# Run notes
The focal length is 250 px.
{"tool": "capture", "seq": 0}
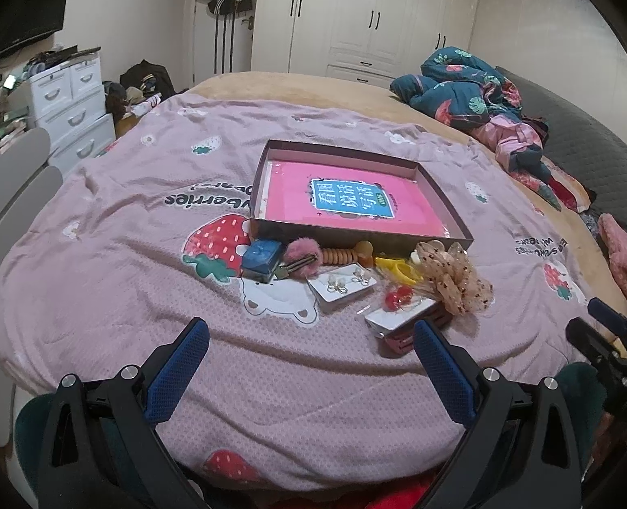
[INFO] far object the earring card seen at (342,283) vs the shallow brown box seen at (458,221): the shallow brown box
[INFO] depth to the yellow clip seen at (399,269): 263 mm
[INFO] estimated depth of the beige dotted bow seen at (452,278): 248 mm
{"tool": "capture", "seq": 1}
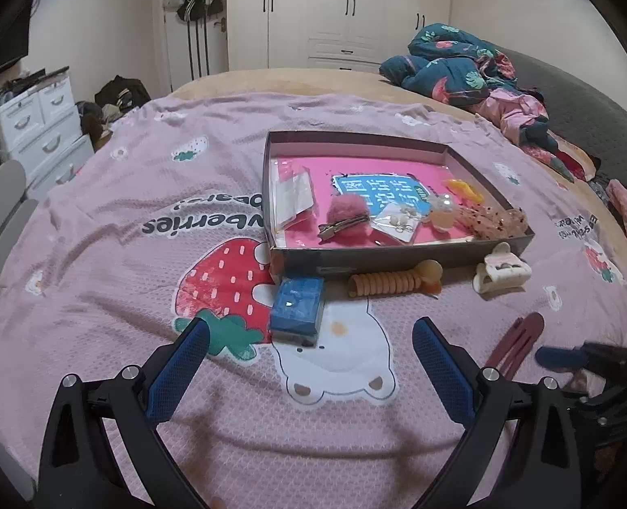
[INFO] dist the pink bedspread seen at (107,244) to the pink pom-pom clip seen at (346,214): 249 mm
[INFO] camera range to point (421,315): 178 mm
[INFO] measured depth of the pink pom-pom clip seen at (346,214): 213 mm
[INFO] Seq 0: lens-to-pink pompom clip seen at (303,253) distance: 248 mm
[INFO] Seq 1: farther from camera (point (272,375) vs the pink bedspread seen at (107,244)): the pink bedspread seen at (107,244)
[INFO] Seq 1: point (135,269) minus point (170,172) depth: -95 mm
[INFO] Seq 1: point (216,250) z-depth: 209 mm
